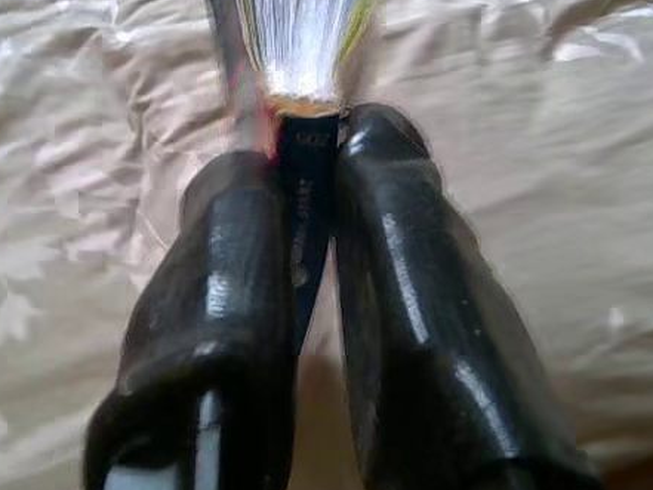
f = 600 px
Pixel (554, 126) lies at roughly 0.41 metres from the camera.
Of pixel (91, 385) and pixel (449, 74), the one in front from the camera's view is pixel (91, 385).
Pixel (388, 59) lies at roughly 0.43 metres from the camera.
